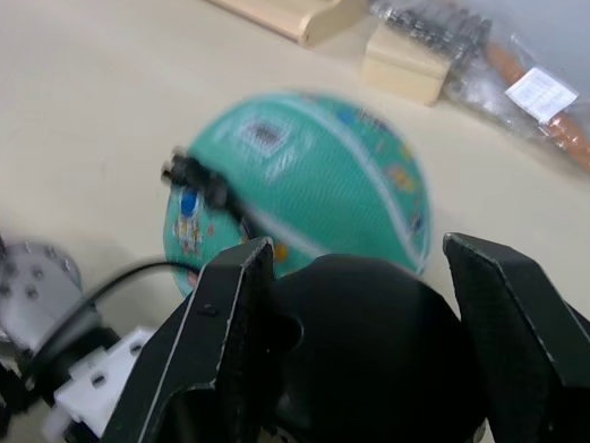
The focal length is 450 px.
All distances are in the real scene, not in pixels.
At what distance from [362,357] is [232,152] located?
185mm

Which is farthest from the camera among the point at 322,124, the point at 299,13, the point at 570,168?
the point at 299,13

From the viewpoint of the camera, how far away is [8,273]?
9.67 inches

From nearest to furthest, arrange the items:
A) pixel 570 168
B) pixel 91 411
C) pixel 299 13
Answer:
pixel 91 411 → pixel 570 168 → pixel 299 13

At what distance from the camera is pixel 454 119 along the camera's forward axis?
21.10 inches

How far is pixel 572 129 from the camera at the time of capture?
0.485 metres

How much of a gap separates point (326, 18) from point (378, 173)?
464 mm

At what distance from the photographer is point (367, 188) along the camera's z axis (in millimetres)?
231

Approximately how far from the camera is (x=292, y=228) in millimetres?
222

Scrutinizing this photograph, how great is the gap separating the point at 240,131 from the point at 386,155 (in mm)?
82

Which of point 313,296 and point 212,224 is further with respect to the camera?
point 212,224

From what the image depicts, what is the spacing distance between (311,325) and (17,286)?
229 mm

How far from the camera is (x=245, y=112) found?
258 millimetres

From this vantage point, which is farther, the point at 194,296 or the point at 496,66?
the point at 496,66

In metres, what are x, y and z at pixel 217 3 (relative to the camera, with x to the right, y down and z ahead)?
(-0.116, -0.327, 0.671)

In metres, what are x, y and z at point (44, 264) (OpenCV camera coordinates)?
(-0.143, 0.025, 0.258)

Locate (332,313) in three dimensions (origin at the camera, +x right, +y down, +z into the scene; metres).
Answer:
(0.006, 0.016, 0.076)

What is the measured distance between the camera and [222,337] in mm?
62

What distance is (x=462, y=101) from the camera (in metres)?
0.551

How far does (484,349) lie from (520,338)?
14 mm

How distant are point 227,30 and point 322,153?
473 mm

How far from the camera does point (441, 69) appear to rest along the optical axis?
52.4 centimetres

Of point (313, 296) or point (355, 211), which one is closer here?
point (313, 296)
